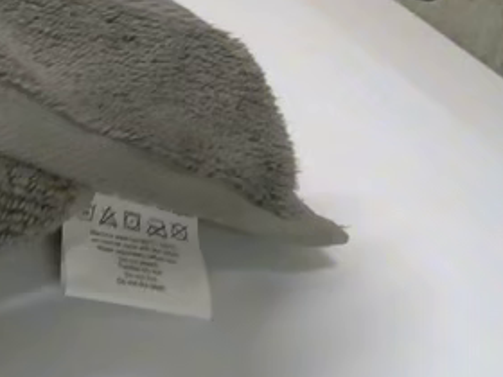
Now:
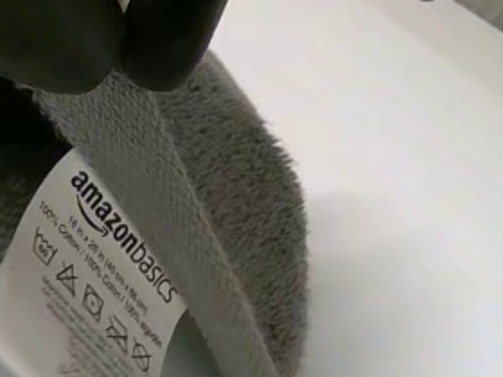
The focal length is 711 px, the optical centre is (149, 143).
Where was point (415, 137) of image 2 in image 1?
[425, 214]
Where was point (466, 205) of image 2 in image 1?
[485, 302]
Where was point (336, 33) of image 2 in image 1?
[335, 84]
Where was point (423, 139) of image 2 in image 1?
[433, 216]
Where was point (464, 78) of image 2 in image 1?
[472, 137]
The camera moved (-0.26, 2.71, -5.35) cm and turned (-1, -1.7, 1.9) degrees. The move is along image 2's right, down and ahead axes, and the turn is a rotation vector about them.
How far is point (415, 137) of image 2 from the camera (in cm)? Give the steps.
In image 1: (425, 214)
Lens distortion: small
Without the rotation = (425, 214) rotated by (1, 1.7, -1.9) degrees = (451, 193)
Disparity in y = 193 − 137 = 56 px
Pixels from centre = 193 − 143 = 50 px
Depth = (focal length × move down − pixels from centre × move ahead) / disparity = (711 × 2.71 − 50 × (-5.35)) / 56 = (1926.81 − (-267.5)) / 56 = 2194.31 / 56 = 39.2 cm
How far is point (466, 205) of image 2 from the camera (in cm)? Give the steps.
In image 1: (485, 302)
Lens distortion: small
Without the rotation = (485, 302) rotated by (1, 1.7, -1.9) degrees = (515, 280)
Disparity in y = 280 − 205 = 75 px
Pixels from centre = 280 − 143 = 137 px
Depth = (focal length × move down − pixels from centre × move ahead) / disparity = (711 × 2.71 − 137 × (-5.35)) / 75 = (1926.81 − (-732.95)) / 75 = 2659.76 / 75 = 35.5 cm
